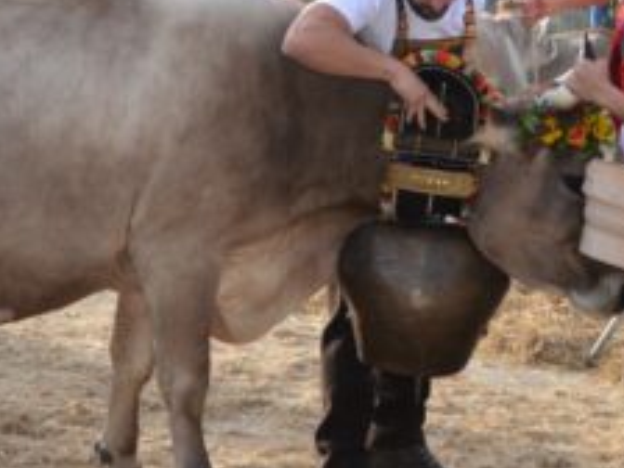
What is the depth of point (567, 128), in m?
4.84
